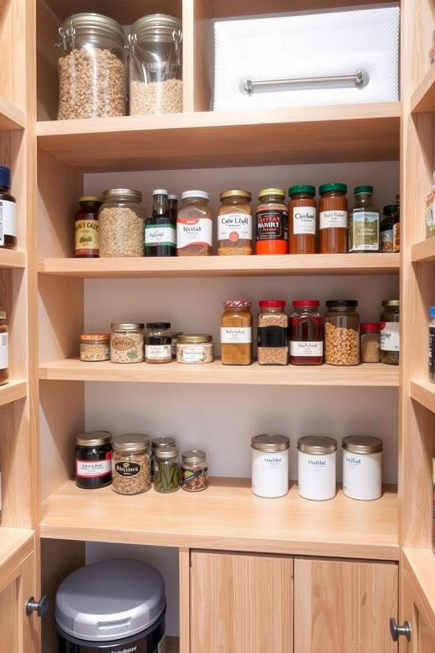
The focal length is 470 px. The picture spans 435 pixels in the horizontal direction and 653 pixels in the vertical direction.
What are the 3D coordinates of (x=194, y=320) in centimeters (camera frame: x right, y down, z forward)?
(-7, -2, 136)

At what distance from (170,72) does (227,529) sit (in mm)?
1067

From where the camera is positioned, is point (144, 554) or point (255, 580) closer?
point (255, 580)

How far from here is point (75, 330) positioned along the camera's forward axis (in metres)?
1.36

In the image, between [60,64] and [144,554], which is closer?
[60,64]

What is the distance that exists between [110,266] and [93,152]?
1.06 feet

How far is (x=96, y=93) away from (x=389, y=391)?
1.06 meters

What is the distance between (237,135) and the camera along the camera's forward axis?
107 cm

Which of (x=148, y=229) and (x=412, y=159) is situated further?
(x=148, y=229)

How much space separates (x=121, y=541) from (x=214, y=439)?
411 millimetres

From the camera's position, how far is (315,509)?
1.13 m

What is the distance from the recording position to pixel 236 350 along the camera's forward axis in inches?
45.0

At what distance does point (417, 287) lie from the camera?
92cm

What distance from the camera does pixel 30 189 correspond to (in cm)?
104

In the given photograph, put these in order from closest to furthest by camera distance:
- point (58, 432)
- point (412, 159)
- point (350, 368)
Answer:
point (412, 159)
point (350, 368)
point (58, 432)

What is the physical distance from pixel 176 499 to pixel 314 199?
837 mm

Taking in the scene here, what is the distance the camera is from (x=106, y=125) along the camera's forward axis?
1.05 m

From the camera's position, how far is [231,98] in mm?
1044

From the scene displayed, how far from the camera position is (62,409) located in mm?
1288

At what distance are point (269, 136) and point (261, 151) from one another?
4.3 inches

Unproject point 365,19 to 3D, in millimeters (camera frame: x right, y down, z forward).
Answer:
(314, -653, 998)

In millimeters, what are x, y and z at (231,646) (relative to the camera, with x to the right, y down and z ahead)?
(30, 702, 1015)

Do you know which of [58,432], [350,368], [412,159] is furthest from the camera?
[58,432]
